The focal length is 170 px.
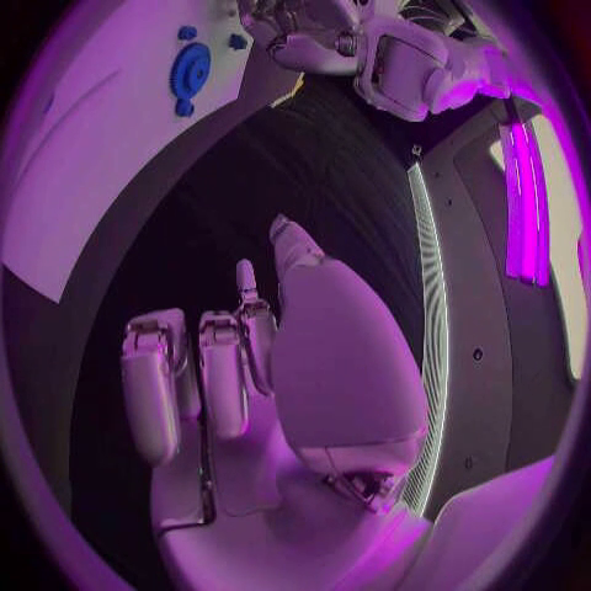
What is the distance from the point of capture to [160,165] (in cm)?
17.0
